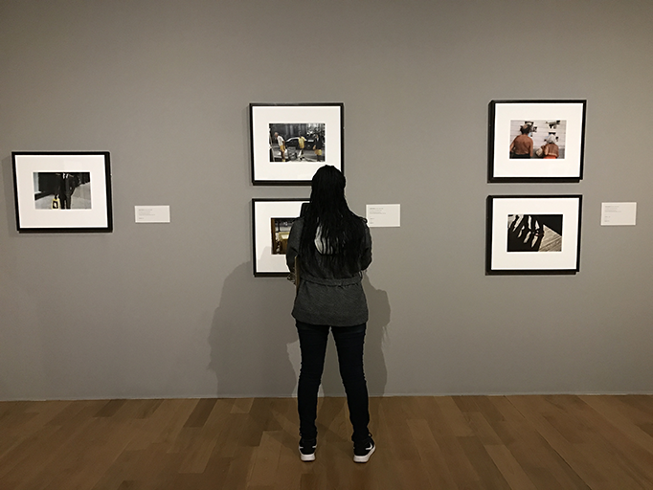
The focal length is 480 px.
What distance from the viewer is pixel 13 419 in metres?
3.14

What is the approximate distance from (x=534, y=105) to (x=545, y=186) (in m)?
0.56

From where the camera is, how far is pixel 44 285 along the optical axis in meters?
3.40

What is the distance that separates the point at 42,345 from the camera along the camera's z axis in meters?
3.43

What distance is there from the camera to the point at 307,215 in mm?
2500

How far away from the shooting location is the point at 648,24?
3262mm

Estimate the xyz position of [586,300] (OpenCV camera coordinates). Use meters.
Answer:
(1.88, 0.40, 3.44)

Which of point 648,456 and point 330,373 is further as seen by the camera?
point 330,373

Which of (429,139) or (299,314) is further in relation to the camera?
(429,139)

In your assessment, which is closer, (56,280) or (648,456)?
(648,456)

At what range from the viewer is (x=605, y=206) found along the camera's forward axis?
3.37 metres

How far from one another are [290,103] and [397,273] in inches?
55.3

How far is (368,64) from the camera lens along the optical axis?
10.7 ft

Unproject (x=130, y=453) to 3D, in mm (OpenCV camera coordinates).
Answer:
(-1114, 1185, 2703)

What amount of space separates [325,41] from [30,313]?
284cm

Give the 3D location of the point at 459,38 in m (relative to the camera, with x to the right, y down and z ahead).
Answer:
(0.91, -1.42, 3.27)

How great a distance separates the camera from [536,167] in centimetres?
332

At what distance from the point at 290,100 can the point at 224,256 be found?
46.9 inches

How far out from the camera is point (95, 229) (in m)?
3.35

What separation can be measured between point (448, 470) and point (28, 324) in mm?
3000

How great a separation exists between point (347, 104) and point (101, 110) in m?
1.71
